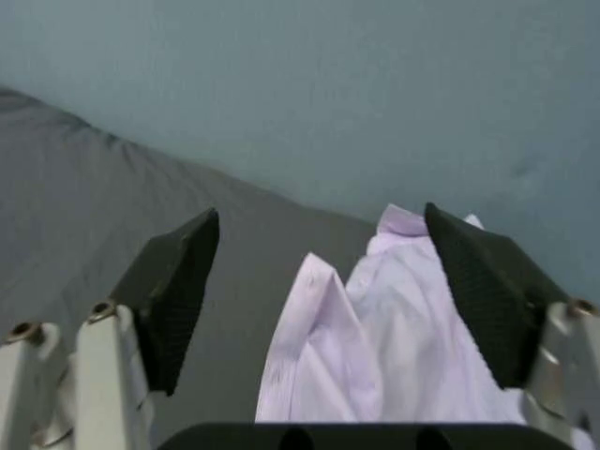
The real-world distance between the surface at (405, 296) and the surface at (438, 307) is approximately 0.04m.
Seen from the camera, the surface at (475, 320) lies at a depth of 0.10m.
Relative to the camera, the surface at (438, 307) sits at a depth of 0.37m.
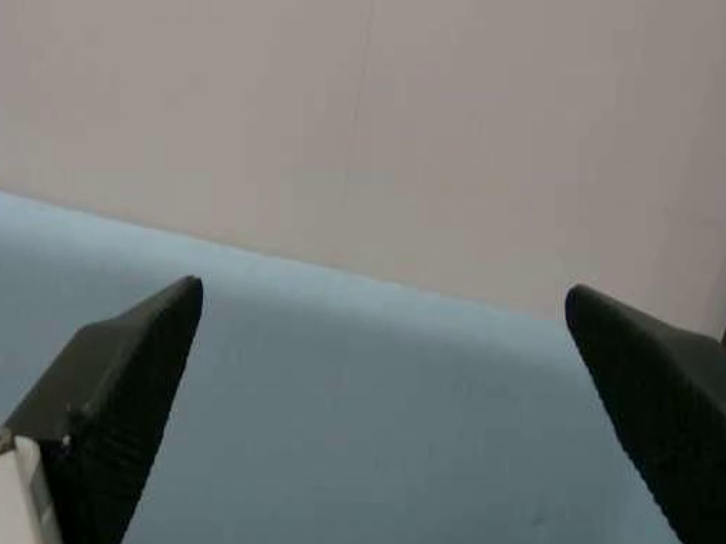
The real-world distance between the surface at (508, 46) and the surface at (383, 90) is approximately 0.19m.
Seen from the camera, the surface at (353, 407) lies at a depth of 0.68m.
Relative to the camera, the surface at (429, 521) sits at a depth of 0.74m.
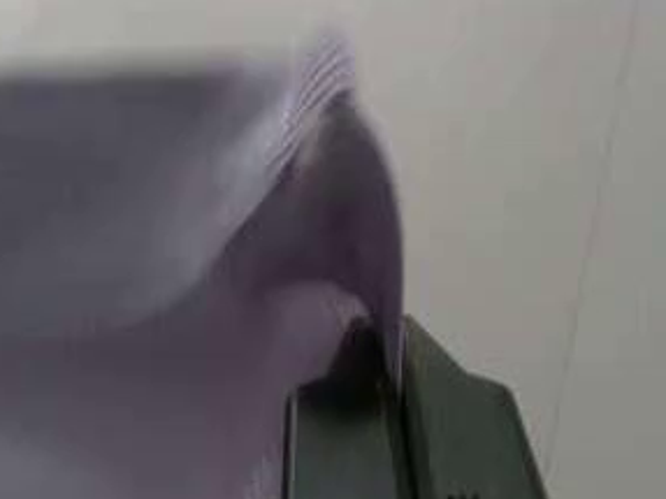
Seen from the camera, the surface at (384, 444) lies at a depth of 0.11m.
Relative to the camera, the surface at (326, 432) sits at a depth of 0.11m.
